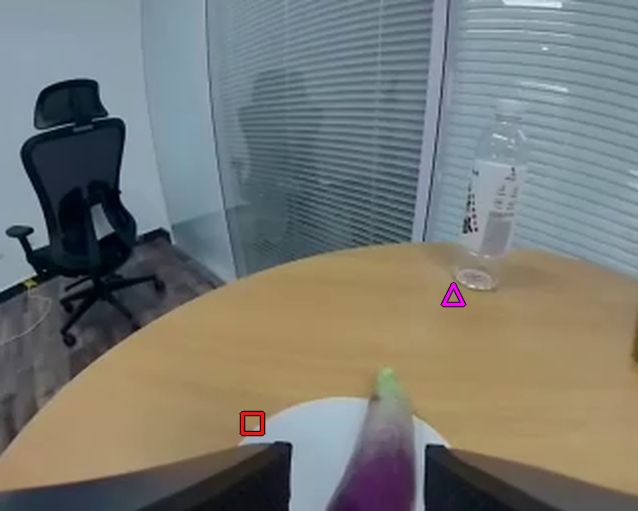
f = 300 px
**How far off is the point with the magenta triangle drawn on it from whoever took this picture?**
34.4 centimeters or so.

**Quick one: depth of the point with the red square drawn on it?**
Close to 20.0 centimeters.

